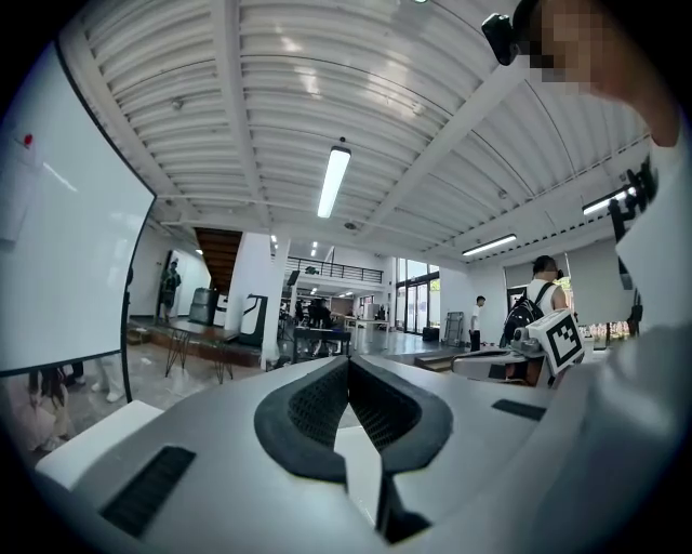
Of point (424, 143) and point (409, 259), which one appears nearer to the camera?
point (424, 143)

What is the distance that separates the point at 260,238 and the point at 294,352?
293.5 cm

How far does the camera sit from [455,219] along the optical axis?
260.0 cm

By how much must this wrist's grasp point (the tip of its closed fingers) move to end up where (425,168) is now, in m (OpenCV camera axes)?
(0.829, -1.227, 1.396)

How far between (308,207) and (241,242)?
5.708 ft

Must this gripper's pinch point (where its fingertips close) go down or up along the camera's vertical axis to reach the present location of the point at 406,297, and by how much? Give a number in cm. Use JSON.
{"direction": "down", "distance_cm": 64.5}

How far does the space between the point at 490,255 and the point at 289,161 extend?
5.361m

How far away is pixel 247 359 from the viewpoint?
2.588 metres

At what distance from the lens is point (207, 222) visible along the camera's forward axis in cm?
276.7

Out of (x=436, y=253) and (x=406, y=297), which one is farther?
(x=406, y=297)

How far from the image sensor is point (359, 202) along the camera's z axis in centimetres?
253.0

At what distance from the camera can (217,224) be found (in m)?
2.827

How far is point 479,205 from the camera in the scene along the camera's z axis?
208.6cm

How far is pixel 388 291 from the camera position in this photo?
16.536 ft

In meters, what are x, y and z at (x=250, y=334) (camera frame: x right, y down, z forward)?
(-2.048, 1.235, 3.020)

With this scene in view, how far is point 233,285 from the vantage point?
2.947 m

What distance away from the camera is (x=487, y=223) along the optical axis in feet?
8.039

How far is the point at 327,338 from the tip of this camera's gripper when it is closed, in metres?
2.911

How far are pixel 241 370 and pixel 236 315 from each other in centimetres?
118.1

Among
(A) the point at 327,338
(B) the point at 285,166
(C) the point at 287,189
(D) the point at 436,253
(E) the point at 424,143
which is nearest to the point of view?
(E) the point at 424,143

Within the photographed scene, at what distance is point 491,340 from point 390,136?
17.482 ft

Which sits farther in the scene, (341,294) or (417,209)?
(341,294)

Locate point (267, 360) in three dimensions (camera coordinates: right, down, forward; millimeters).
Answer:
(-1437, 1514, 2553)

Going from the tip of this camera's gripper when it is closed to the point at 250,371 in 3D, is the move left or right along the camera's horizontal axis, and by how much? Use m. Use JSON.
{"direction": "left", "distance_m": 1.734}

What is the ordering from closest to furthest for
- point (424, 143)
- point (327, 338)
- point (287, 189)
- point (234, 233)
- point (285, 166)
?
point (424, 143), point (285, 166), point (287, 189), point (327, 338), point (234, 233)

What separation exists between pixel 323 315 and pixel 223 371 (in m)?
2.437

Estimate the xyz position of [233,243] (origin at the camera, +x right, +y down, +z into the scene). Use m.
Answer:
(-2.919, -0.805, 3.615)
